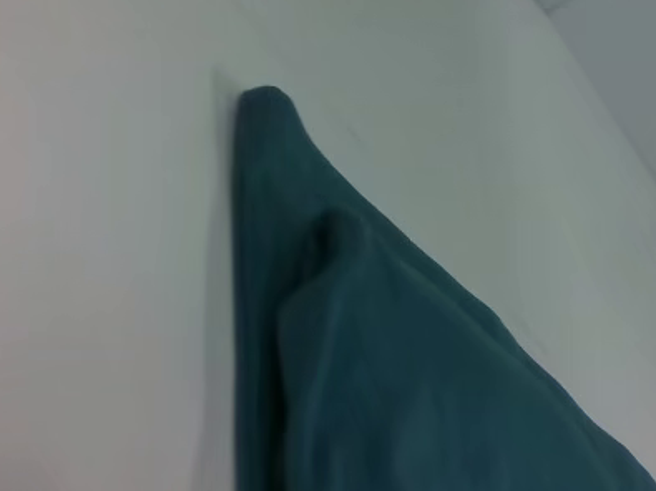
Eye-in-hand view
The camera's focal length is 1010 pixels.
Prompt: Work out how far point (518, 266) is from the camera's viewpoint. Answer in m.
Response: 0.558 meters

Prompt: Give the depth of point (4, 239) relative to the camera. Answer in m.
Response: 0.222 meters

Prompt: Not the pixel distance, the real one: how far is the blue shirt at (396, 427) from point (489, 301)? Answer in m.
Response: 0.206 meters

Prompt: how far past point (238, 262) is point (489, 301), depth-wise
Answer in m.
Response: 0.186 meters

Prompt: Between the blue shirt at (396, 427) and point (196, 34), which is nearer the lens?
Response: The blue shirt at (396, 427)

